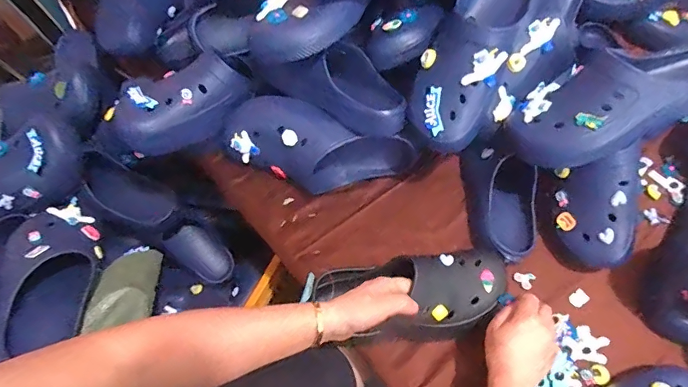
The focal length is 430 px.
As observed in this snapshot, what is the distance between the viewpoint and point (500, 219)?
636mm

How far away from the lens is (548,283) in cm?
61.8

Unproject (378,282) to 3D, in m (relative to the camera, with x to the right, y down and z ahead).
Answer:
(0.042, 0.106, 0.508)

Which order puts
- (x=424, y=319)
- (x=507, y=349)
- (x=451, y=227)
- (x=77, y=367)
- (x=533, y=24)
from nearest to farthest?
1. (x=77, y=367)
2. (x=507, y=349)
3. (x=424, y=319)
4. (x=533, y=24)
5. (x=451, y=227)

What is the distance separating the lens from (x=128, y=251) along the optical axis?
794 mm

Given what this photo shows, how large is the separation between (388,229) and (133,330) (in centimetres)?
38.9

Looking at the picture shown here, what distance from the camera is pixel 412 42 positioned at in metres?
0.63

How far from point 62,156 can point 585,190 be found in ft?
2.68

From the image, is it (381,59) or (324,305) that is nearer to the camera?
(324,305)

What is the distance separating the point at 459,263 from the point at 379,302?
15.2 cm

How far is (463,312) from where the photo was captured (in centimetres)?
55.0

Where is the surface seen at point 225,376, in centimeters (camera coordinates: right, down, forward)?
(-11.9, 18.6, 43.3)

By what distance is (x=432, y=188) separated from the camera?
698 mm

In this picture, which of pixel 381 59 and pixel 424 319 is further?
pixel 381 59

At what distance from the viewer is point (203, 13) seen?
0.74 m

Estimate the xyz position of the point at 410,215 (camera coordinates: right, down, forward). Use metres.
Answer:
(0.108, 0.036, 0.685)

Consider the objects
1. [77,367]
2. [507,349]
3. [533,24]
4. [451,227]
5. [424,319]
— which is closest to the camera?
[77,367]

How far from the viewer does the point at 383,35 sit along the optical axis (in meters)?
0.65

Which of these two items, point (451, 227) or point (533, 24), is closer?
point (533, 24)

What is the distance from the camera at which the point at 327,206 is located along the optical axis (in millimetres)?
692

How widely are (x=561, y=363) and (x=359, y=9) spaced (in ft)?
1.74

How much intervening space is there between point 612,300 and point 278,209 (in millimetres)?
521

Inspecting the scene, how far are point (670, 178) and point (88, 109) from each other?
40.40 inches
